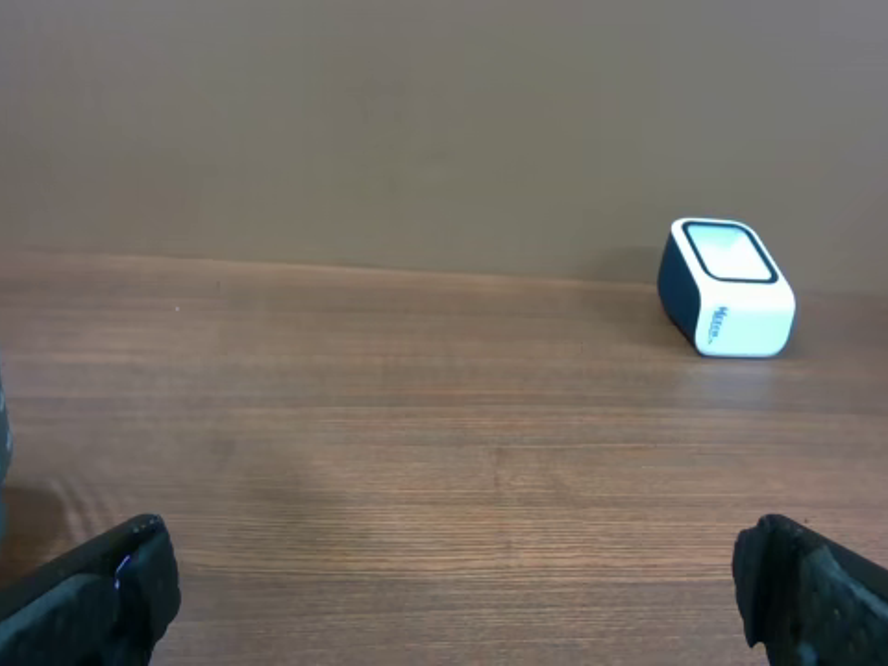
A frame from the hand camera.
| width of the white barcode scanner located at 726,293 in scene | 11.4 cm. |
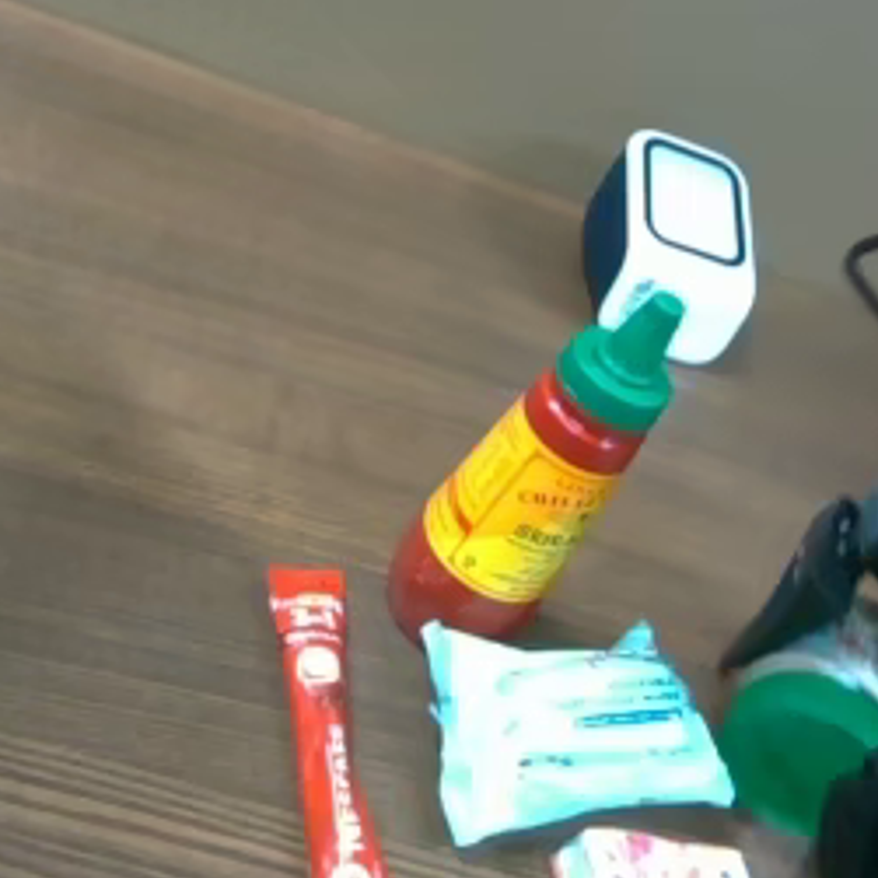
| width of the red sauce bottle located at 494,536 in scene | 4.9 cm. |
